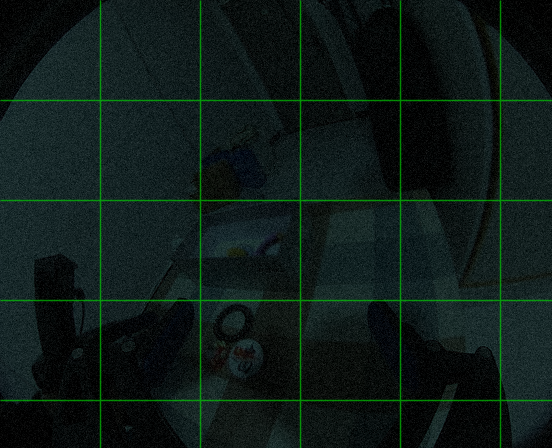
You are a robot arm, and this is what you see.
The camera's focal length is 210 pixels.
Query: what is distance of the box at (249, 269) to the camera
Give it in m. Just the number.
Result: 0.224
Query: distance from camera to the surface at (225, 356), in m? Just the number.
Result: 0.197
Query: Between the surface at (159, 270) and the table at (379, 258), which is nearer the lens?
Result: table at (379, 258)
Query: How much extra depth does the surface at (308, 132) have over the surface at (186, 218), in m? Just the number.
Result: 0.942
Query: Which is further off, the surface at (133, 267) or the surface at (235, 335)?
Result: surface at (133, 267)
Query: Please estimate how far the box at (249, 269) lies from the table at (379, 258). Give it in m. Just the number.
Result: 0.143
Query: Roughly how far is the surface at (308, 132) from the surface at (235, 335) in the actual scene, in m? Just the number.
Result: 2.378
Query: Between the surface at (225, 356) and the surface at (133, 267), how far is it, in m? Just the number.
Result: 0.998
